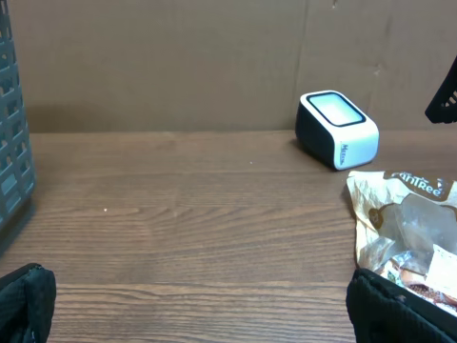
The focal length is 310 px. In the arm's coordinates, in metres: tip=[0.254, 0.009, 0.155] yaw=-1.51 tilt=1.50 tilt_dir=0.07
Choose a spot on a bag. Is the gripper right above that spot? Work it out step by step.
Bag: pixel (421, 233)
Spot straight below the gripper: below the picture
Gap right in the picture ≈ 0.208 m
Gap up in the picture ≈ 0.155 m
Picture right, in the arm's axes = (cos(yaw), sin(yaw)) = (cos(-1.51), sin(-1.51)) = (0.061, -0.998)
Picture up, in the arm's axes = (-sin(yaw), cos(yaw)) = (0.998, 0.061)
Move = gap right × picture right + gap up × picture up = 0.208 × (0.061, -0.998) + 0.155 × (0.998, 0.061) = (0.167, -0.198) m
New position = tip + move = (0.254, 0.009) + (0.167, -0.198) = (0.421, -0.189) m
Length of the move = √(0.167² + (-0.198)²) = 0.259 m
Lined up (within 0.02 m)? 0.259 ≥ 0.02, so no
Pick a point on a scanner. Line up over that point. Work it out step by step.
Scanner: pixel (337, 126)
Spot straight below the gripper: below the picture
Gap right in the picture ≈ 0.207 m
Gap up in the picture ≈ 0.373 m
Picture right, in the arm's axes = (cos(yaw), sin(yaw)) = (cos(-1.51), sin(-1.51)) = (0.061, -0.998)
Picture up, in the arm's axes = (-sin(yaw), cos(yaw)) = (0.998, 0.061)
Move = gap right × picture right + gap up × picture up = 0.207 × (0.061, -0.998) + 0.373 × (0.998, 0.061) = (0.385, -0.184) m
New position = tip + move = (0.254, 0.009) + (0.385, -0.184) = (0.639, -0.175) m
Length of the move = √(0.385² + (-0.184)²) = 0.427 m
Already lined up (within 0.02 m)? 0.427 ≥ 0.02, so no
